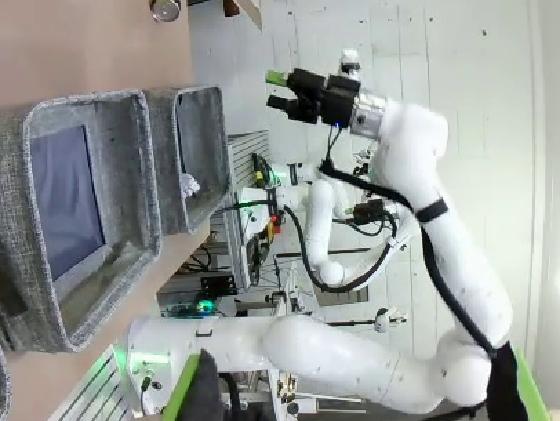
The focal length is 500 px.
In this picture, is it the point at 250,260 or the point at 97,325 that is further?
the point at 250,260

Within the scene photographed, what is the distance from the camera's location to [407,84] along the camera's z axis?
3.351 m

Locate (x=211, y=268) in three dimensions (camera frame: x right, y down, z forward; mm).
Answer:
(-302, 252, 2181)

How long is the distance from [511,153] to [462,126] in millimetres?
427

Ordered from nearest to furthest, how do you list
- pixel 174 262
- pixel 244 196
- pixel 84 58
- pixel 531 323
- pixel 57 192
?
1. pixel 57 192
2. pixel 84 58
3. pixel 174 262
4. pixel 244 196
5. pixel 531 323

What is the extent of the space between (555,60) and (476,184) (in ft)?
3.549

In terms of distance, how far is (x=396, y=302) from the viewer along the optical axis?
3716 millimetres

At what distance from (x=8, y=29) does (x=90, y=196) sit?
0.237 meters

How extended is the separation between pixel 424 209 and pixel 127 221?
1.558ft

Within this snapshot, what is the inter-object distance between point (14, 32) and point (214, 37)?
3.146 meters

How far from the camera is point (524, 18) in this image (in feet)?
10.221

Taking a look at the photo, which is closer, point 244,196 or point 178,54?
point 178,54

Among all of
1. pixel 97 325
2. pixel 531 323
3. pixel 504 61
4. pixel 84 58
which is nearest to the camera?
pixel 97 325

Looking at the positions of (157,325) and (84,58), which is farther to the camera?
(157,325)

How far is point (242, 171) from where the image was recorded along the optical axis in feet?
7.193

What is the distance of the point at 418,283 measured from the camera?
3665 millimetres

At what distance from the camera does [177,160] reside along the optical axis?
2.338ft

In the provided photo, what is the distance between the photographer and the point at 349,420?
149.14 inches

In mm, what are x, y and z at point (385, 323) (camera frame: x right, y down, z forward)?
(764, 825, 3532)

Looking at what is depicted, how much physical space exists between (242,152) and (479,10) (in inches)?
83.06

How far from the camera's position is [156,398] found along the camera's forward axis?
0.970 meters

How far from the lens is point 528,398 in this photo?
4.29 inches

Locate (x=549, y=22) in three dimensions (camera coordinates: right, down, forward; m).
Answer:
(1.771, -1.283, 2.846)
